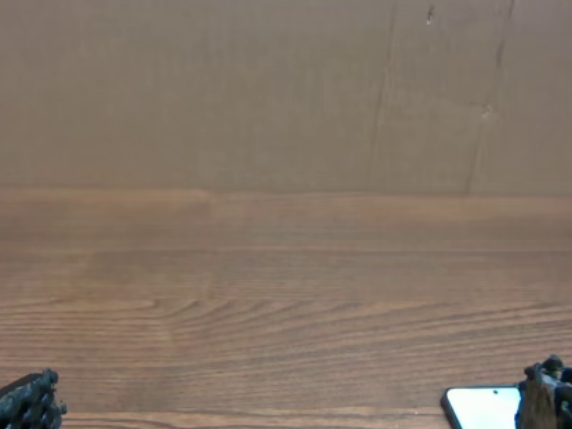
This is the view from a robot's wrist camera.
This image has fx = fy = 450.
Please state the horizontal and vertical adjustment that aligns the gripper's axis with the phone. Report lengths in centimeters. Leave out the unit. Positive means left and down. [-14.2, 16.1]
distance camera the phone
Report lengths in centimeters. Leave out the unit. 30.1
